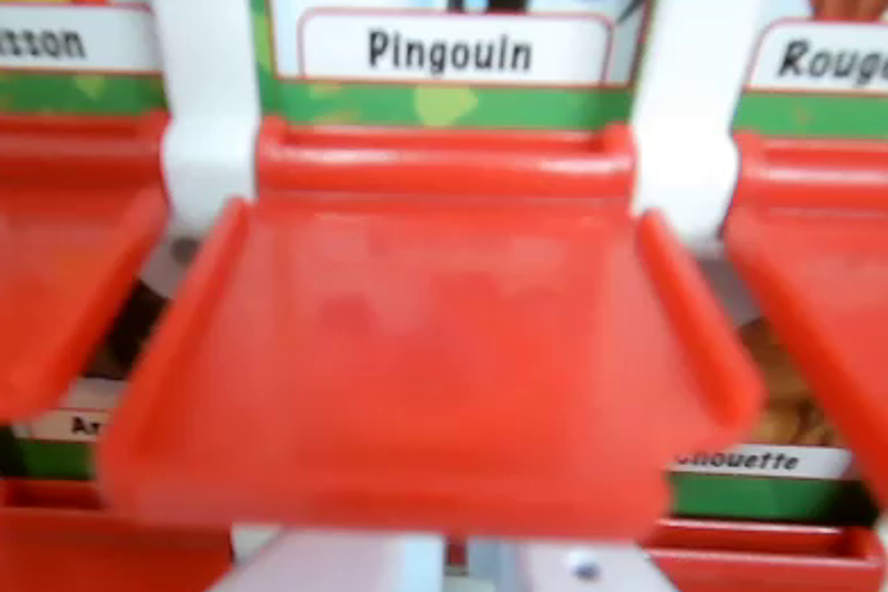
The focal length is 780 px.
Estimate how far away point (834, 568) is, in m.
0.08
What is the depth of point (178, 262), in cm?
6.5
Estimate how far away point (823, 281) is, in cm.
4.6
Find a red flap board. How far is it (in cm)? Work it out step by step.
Location: (438, 333)
Edge pixels: (164, 320), (733, 338)
Apparent size = sqrt((733 - 164)**2 + (338 - 320)**2) = 569 px
Real size ~ 2.9 cm
Distance from the camera = focal length * real size / apparent size = 780 * 2.9 / 569 = 4.0 cm
